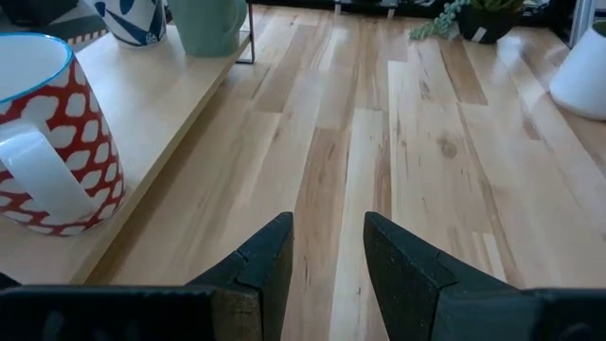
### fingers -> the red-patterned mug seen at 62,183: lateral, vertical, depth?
12.6 cm to the left, 0.2 cm up, 3.7 cm forward.

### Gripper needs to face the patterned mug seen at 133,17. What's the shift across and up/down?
21.8 cm to the left, 10.7 cm up.

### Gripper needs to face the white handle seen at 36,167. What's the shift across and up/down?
12.9 cm to the left, 1.2 cm up.

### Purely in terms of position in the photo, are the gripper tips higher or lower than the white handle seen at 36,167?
Lower.

